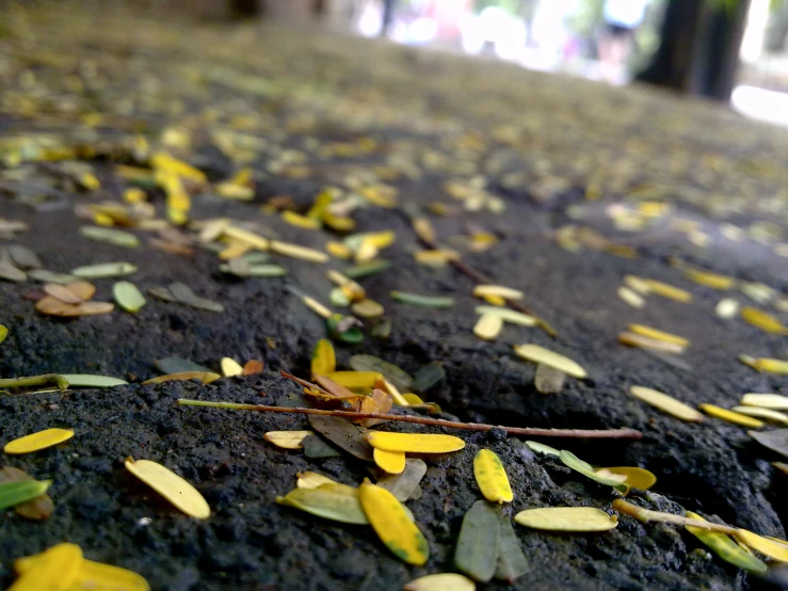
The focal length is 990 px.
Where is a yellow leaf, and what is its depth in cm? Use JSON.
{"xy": [567, 518], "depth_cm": 15.3}
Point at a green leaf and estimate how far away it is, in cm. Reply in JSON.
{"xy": [327, 502], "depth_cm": 14.7}
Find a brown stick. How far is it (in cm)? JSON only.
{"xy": [431, 420], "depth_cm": 16.8}
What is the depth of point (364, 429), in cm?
16.5
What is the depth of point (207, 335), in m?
0.194
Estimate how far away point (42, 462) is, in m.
0.147
